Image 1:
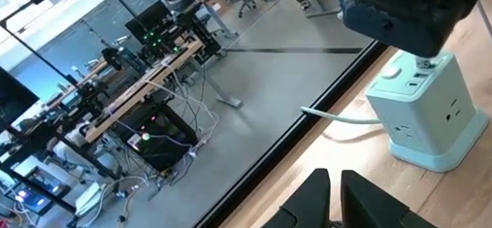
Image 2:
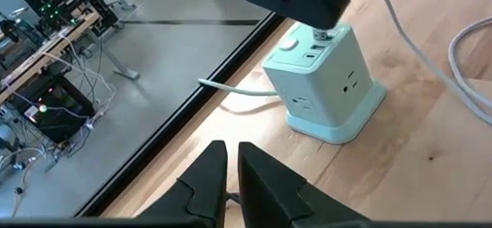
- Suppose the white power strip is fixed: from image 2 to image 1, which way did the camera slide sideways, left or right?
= left
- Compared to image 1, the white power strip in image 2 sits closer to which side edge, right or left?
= left
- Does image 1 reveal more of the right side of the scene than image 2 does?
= no
